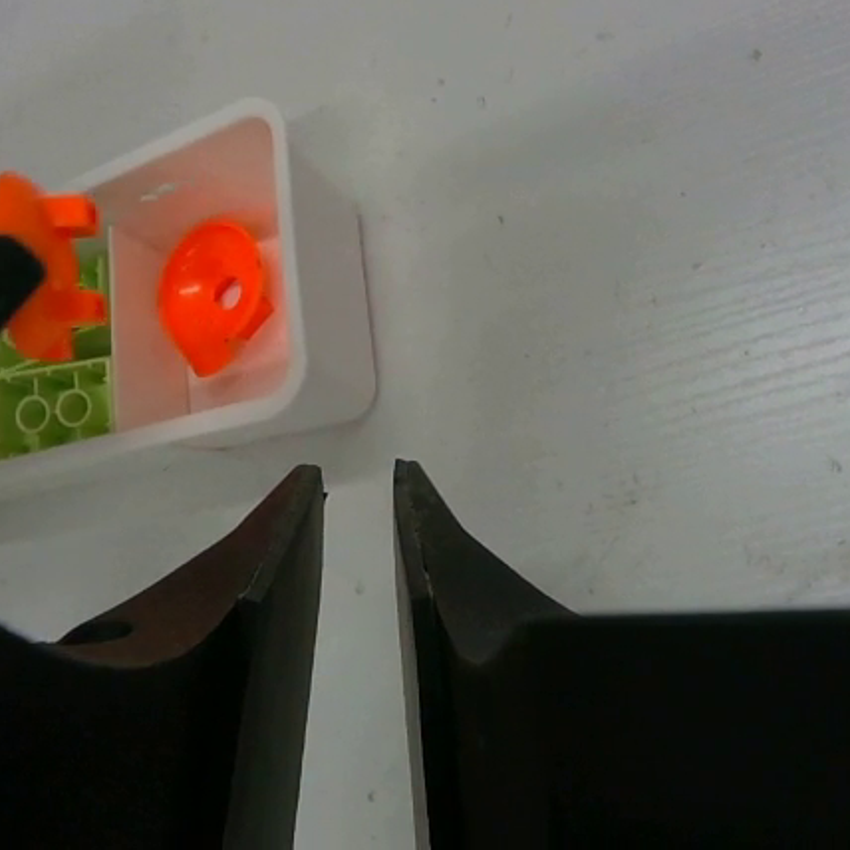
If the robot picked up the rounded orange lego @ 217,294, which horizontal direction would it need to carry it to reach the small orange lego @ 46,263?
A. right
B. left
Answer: B.
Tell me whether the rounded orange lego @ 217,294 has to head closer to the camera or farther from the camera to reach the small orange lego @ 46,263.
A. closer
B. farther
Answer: A.
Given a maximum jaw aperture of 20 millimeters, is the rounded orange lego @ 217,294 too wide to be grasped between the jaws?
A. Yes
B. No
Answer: A.
